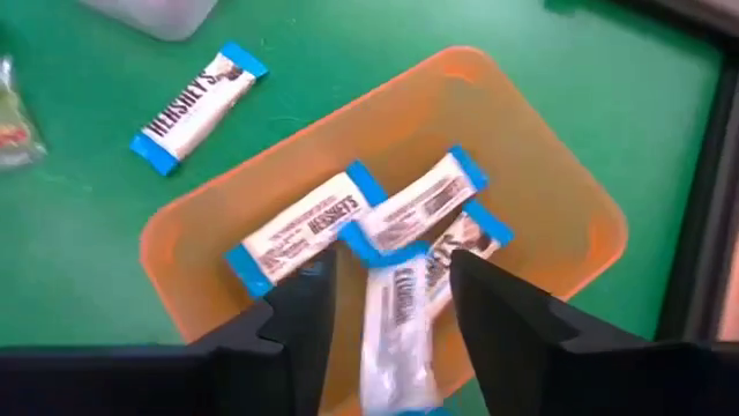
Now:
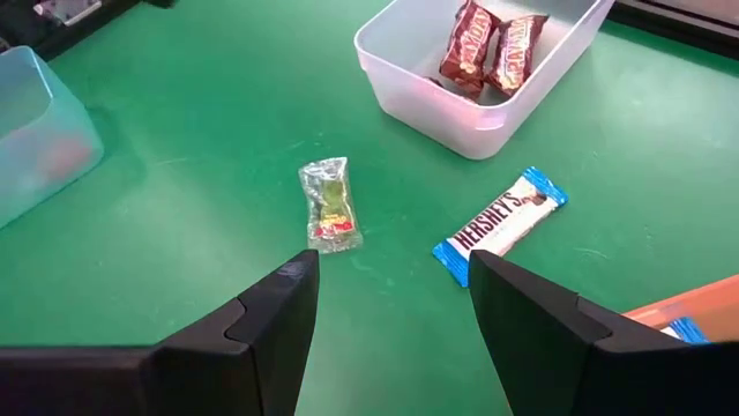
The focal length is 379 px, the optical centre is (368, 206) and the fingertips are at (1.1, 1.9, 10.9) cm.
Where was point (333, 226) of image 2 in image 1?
[3, 139]
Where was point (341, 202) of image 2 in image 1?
[8, 111]
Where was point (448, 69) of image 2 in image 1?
out of view
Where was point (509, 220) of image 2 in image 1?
[204, 100]
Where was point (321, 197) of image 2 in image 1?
out of view
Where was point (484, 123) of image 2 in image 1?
out of view
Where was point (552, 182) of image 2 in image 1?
[252, 54]
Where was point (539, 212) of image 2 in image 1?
[235, 87]
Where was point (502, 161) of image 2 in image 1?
[202, 38]
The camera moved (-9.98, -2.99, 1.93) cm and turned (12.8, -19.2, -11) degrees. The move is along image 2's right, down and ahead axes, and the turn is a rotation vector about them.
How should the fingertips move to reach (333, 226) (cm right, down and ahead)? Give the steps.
Match in image 1: (3, 139)
Lens distortion: small
With the camera's turn undone = (3, 139) rotated by (-12.8, 19.2, 11) degrees = (206, 187)
Shift in x = 206 - 333 = -127 px
Pixels from centre = 206 - 368 = -162 px
Depth = (focal length · move right - pixels from centre · move ahead) / shift = (379 · (-9.98) - (-162) · 1.93) / (-127) = (-3782.42 - (-312.66)) / (-127) = -3469.76 / (-127) = 27.3 cm
Right of the camera = (x - centre x) · depth / focal length = (333 - 368) · 27.3 / 379 = -2.5 cm
Down from the camera = (y - centre y) · depth / focal length = (226 - 206) · 27.3 / 379 = 1.4 cm
Offset = (right, down, depth) - fingertips = (-2.5, 1.4, 27.3) - (1.1, 1.9, 10.9) = (-3.6, -0.5, 16.4) cm
Between the fingers? no
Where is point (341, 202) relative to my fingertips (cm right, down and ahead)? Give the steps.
Match in image 1: (8, 111)
Lens distortion: small
With the camera's turn undone = (8, 111) rotated by (-12.8, 19.2, 11) degrees = (215, 167)
Shift in x = 215 - 341 = -126 px
Pixels from centre = 215 - 368 = -153 px
Depth = (focal length · move right - pixels from centre · move ahead) / shift = (379 · (-9.98) - (-153) · 1.93) / (-126) = (-3782.42 - (-295.29)) / (-126) = -3487.13 / (-126) = 27.7 cm
Right of the camera = (x - centre x) · depth / focal length = (341 - 368) · 27.7 / 379 = -2.0 cm
Down from the camera = (y - centre y) · depth / focal length = (202 - 206) · 27.7 / 379 = -0.3 cm
Offset = (right, down, depth) - fingertips = (-2.0, -0.3, 27.7) - (1.1, 1.9, 10.9) = (-3.1, -2.2, 16.8) cm
Between the fingers? no
